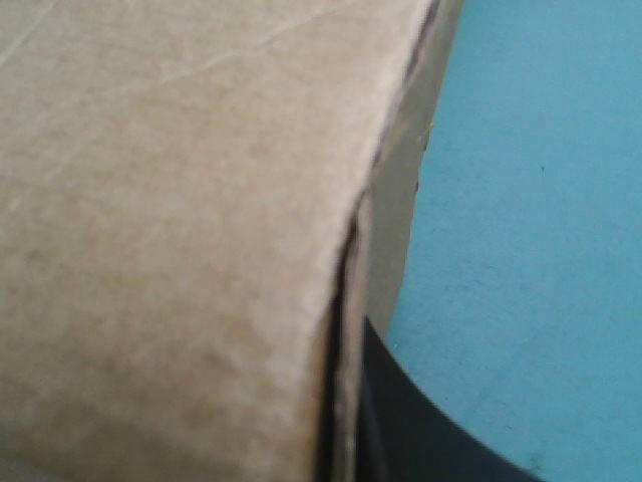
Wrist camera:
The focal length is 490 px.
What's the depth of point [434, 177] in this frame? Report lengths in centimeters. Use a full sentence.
The distance between the lens and point [434, 177] is 26.9 centimeters.
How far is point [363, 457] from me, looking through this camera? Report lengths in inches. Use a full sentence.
Relative to the camera, point [363, 457] sits at a depth of 2.7 inches.
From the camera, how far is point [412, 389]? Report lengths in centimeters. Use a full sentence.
The camera is separated from point [412, 389] by 8.5 centimeters.
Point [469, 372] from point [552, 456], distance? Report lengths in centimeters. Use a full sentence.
The estimated distance from point [552, 456] to point [469, 372] is 4.5 centimeters.
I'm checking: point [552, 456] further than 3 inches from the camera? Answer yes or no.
yes
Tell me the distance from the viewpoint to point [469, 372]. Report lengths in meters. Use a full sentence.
Point [469, 372] lies at roughly 0.225 meters from the camera.
